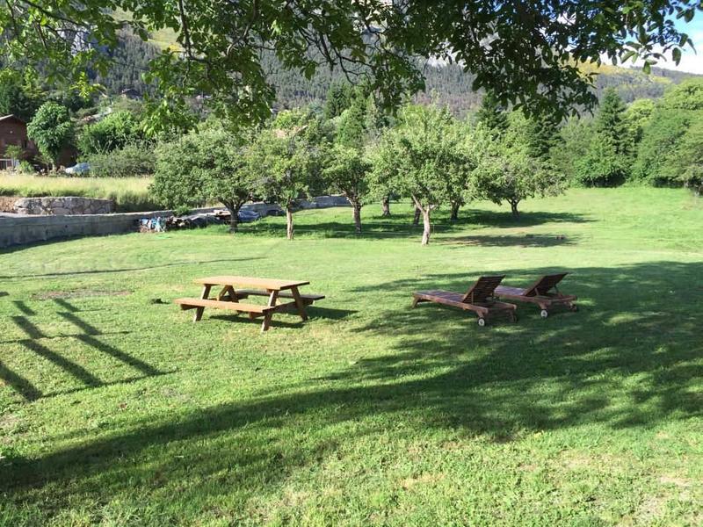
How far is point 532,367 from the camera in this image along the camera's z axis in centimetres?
616

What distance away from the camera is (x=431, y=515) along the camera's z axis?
10.3ft

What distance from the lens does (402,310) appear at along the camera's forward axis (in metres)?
9.68

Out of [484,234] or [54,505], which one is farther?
[484,234]

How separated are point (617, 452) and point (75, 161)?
269ft

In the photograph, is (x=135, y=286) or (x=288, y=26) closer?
(x=288, y=26)

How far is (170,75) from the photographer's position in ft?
21.5

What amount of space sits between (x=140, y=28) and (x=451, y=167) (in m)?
17.9

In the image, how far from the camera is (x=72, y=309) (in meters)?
9.51

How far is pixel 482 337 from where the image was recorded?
7684 millimetres

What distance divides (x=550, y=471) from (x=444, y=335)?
4.19 metres

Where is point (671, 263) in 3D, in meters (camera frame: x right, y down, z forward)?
(9.46, 0.01, 16.89)

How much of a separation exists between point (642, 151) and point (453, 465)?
72.1m

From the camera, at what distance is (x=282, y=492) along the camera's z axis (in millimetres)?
3400

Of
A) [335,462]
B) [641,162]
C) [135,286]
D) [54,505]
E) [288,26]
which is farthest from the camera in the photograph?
[641,162]

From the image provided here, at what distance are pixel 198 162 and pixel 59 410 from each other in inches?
958

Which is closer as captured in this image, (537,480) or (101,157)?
(537,480)

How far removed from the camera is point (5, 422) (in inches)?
180

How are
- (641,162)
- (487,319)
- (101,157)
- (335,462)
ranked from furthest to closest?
(641,162) > (101,157) > (487,319) > (335,462)

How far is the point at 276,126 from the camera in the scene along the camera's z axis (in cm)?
2888

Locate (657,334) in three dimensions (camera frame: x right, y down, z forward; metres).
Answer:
(4.10, 0.95, 7.66)

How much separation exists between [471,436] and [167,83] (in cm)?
508

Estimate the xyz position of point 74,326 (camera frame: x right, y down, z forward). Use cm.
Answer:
(-401, 91, 828)
